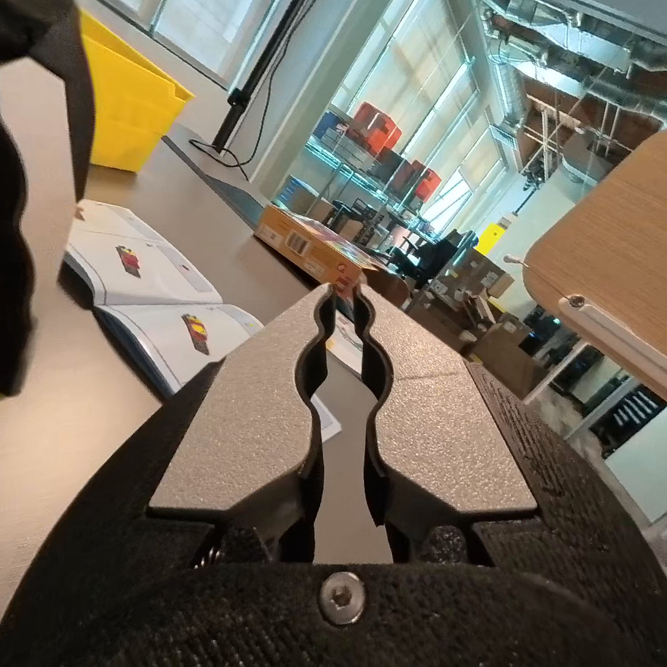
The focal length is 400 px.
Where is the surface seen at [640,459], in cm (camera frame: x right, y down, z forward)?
(298.3, 120.7, 377.5)

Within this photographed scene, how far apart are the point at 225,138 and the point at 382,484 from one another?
3.116 ft

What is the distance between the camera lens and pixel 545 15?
3.05 metres

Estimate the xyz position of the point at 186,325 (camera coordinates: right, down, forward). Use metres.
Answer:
(-0.089, -0.006, 0.247)

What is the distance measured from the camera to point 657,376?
0.31 metres

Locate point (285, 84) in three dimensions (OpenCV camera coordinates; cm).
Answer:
(-38.8, -206.9, 323.2)

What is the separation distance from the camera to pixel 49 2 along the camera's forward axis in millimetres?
122

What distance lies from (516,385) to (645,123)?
3.68m

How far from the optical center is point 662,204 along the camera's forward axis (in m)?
0.35

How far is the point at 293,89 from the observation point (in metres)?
3.19

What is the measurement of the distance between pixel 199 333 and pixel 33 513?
130 mm

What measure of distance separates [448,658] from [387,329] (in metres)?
0.07

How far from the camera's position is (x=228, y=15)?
289.4 cm

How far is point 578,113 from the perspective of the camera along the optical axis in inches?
185.54

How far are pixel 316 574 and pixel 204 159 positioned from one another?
0.76 m

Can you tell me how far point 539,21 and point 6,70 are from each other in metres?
4.34

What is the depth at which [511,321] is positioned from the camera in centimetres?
378.8

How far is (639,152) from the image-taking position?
1.239ft
